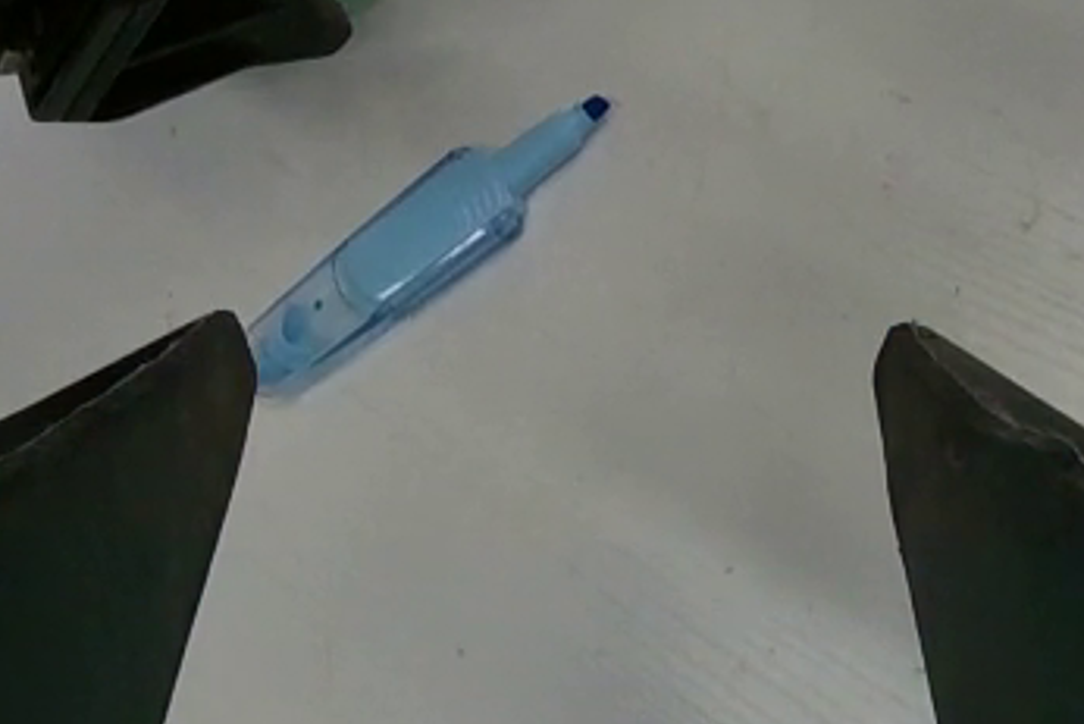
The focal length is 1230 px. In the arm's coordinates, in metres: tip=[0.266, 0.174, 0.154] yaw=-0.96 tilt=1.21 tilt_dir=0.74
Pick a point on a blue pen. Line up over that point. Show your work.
Blue pen: pixel (462, 211)
Where the gripper would land: (793, 464)
Offset right in the picture ≈ -0.078 m
Offset up in the picture ≈ 0.063 m
Picture right, in the arm's axes = (cos(yaw), sin(yaw)) = (cos(-0.96), sin(-0.96)) = (0.574, -0.819)
Picture up, in the arm's axes = (-sin(yaw), cos(yaw)) = (0.819, 0.574)
Move = offset right * picture right + offset up * picture up = -0.078 * (0.574, -0.819) + 0.063 * (0.819, 0.574) = (0.007, 0.100) m
Goal = tip + move = (0.266, 0.174) + (0.007, 0.100) = (0.273, 0.274) m
Length of the move = sqrt(0.007^2 + 0.100^2) = 0.100 m
Lined up to begin with (within 0.02 m)? 0.100 >= 0.02, so no
